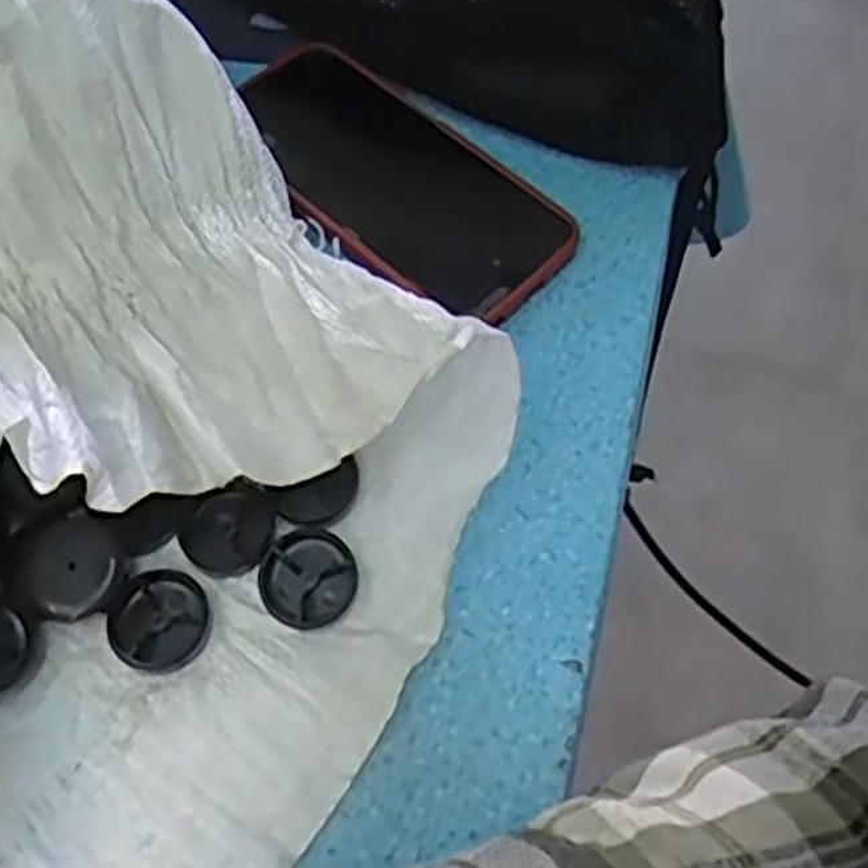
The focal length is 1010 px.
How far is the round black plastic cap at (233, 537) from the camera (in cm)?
34.7
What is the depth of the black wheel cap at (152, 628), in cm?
32.9
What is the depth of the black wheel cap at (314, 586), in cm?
33.8
